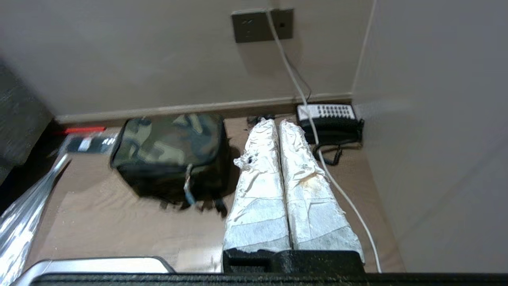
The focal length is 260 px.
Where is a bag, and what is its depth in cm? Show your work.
Position in the image: (172, 148)
Endpoints: (111, 157), (229, 166)
Size in pixels = √((229 - 111)² + (166 - 157)²) = 118 px
True size ≈ 33.7 cm
Distance from the camera = focal length · true size / size in pixels = 260 · 33.7 / 118 = 74.3 cm
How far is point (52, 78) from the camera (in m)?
0.853
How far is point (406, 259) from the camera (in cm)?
62.0
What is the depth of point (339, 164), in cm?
83.6
